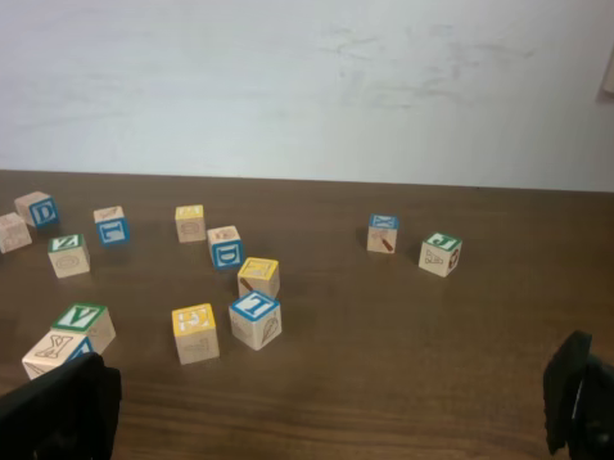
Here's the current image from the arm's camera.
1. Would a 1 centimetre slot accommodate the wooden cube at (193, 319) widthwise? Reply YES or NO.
NO
